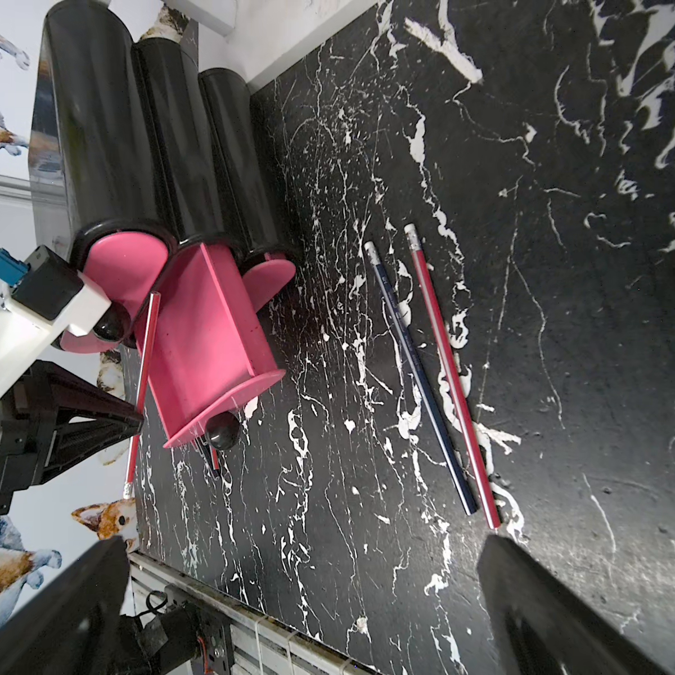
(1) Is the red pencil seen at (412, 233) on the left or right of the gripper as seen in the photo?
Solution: Right
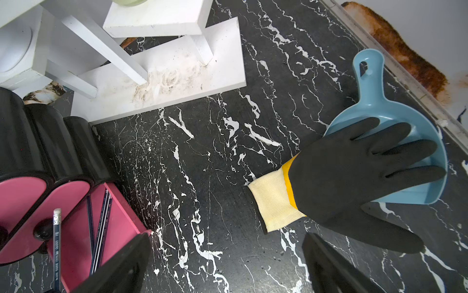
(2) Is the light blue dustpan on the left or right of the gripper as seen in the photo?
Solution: Right
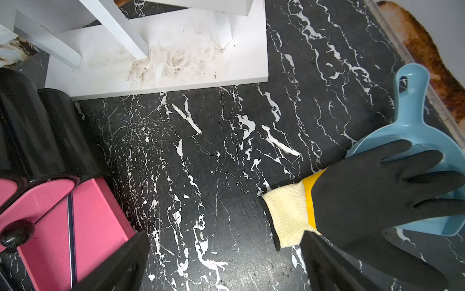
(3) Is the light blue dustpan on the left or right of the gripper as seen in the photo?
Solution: Right
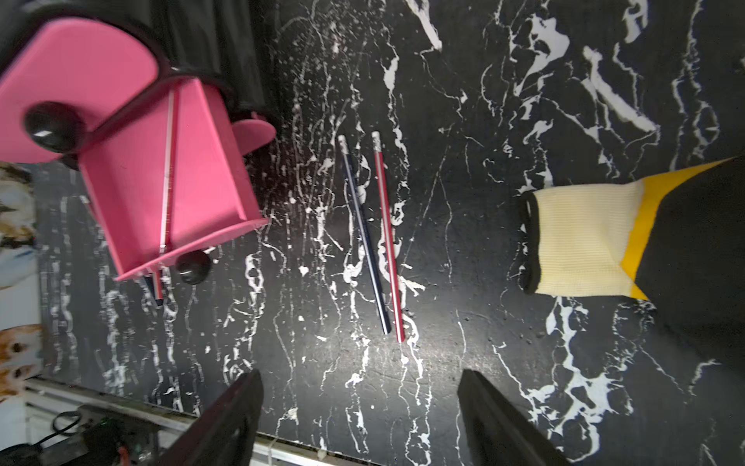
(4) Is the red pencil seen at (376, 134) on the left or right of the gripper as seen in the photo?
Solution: Right
